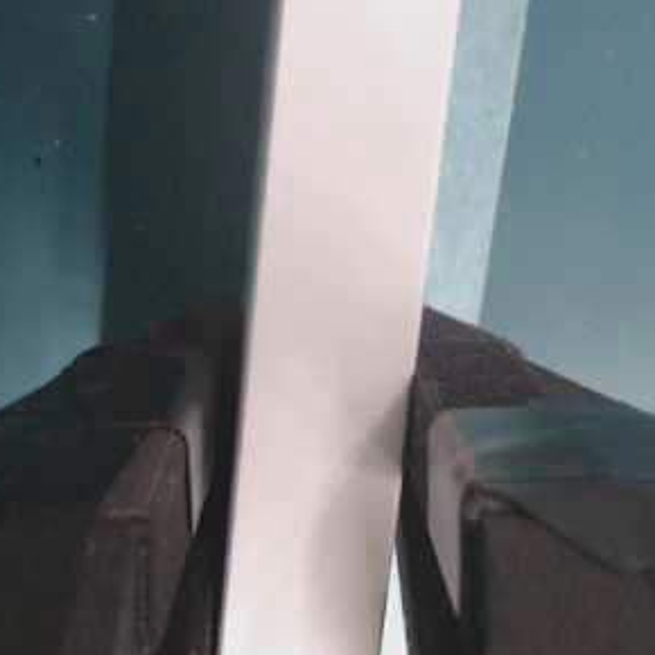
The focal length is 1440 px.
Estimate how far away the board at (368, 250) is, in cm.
11.7
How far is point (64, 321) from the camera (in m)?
0.157
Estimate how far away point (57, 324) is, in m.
0.157
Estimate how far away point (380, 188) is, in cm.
11.9
